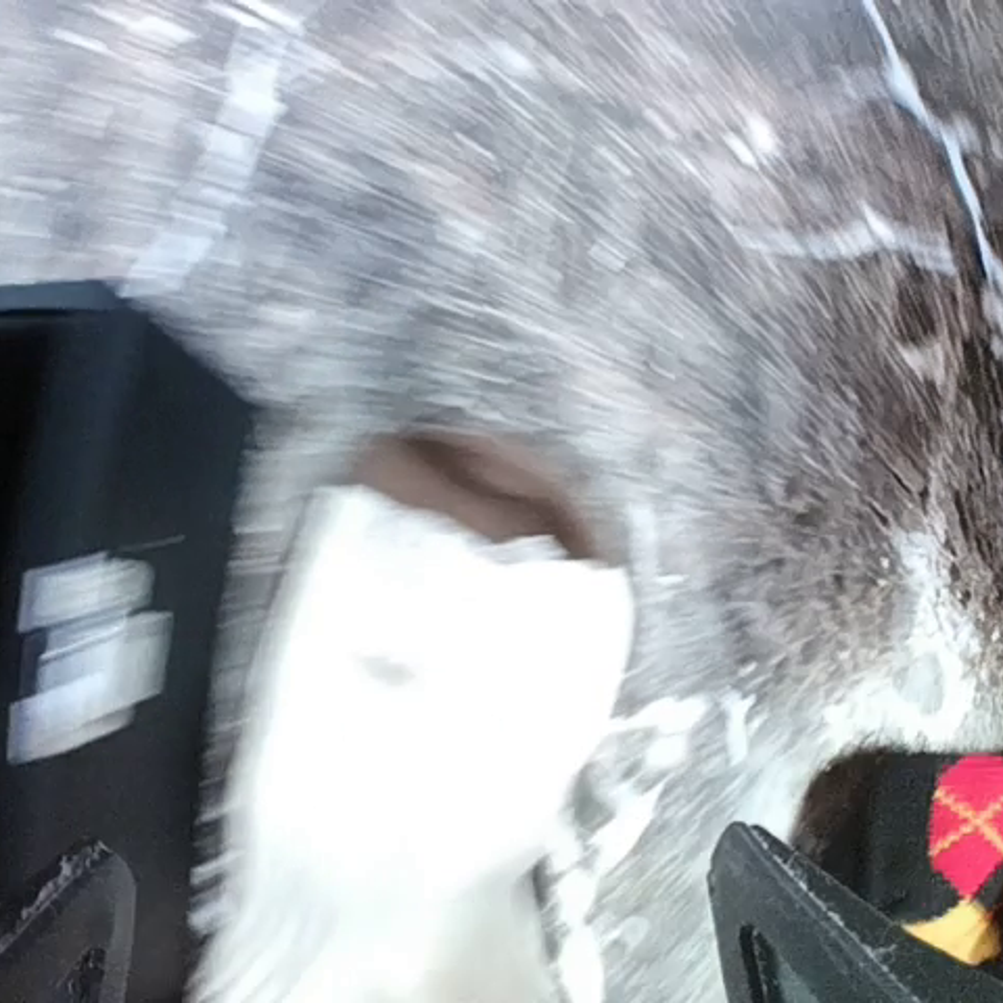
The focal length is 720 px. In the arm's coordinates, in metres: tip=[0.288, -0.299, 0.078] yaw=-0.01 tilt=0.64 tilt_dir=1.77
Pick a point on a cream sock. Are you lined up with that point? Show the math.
Cream sock: pixel (425, 732)
Where the gripper would land if lowered straight down: (465, 800)
Error right in the picture ~ -0.009 m
Error up in the picture ~ 0.016 m
Picture right, in the arm's axes = (cos(yaw), sin(yaw)) = (cos(-0.01), sin(-0.01)) = (1.000, -0.010)
Picture up, in the arm's axes = (-sin(yaw), cos(yaw)) = (0.010, 1.000)
Move = error right * picture right + error up * picture up = -0.009 * (1.000, -0.010) + 0.016 * (0.010, 1.000) = (-0.009, 0.016) m
Target = tip + move = (0.288, -0.299) + (-0.009, 0.016) = (0.279, -0.283) m
Distance to move = sqrt((-0.009)**2 + 0.016**2) = 0.018 m
Lined up (within 0.02 m)? 0.018 < 0.02, so yes
